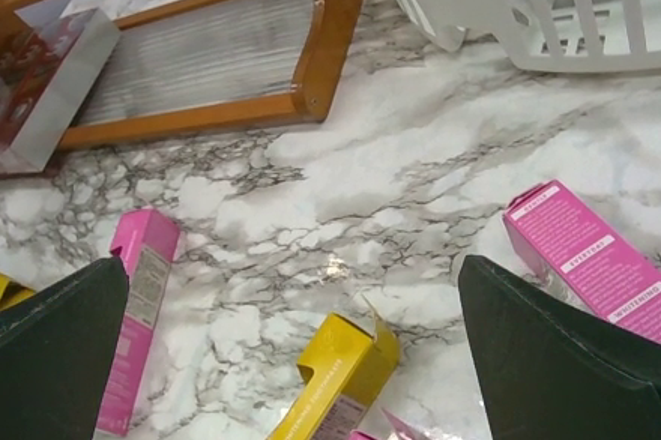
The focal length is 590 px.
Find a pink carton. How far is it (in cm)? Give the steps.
Position in the image: (144, 242)
Opposite edges: (97, 422), (153, 208)
Apparent size = √((153 − 97)² + (422 − 208)²) = 221 px
Actual size ≈ 15.3 cm
Distance from the camera = focal length × actual size / apparent size = 590 × 15.3 / 221 = 40.8 cm
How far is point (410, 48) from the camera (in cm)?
45.3
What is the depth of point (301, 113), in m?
0.445
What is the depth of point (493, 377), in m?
0.122
